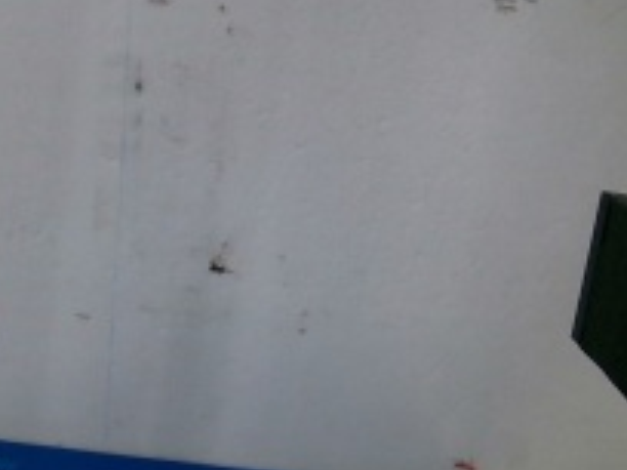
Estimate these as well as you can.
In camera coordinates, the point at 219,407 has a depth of 27 centimetres.
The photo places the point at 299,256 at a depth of 26 centimetres.
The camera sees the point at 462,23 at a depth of 25 centimetres.
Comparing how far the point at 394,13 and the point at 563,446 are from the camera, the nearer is the point at 394,13.
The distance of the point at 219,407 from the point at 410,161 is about 12 centimetres.
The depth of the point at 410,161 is 26 centimetres.
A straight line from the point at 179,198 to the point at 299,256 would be 5 centimetres long.
